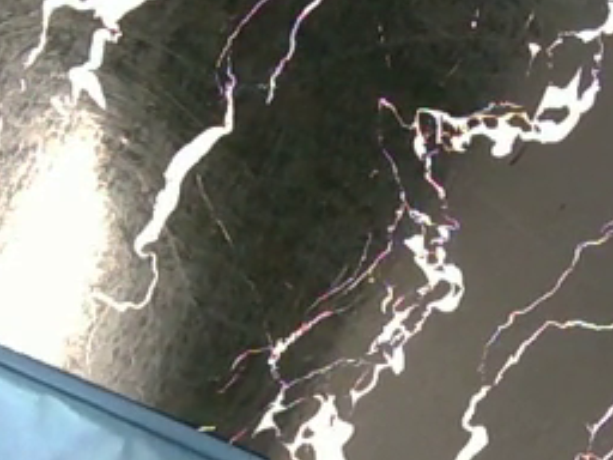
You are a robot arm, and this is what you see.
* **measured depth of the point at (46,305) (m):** 0.313
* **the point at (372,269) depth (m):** 0.325
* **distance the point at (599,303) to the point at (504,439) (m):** 0.063
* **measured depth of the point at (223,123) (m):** 0.306
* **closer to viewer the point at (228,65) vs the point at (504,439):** point at (228,65)
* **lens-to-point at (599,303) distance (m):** 0.339
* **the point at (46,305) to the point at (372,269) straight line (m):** 0.107
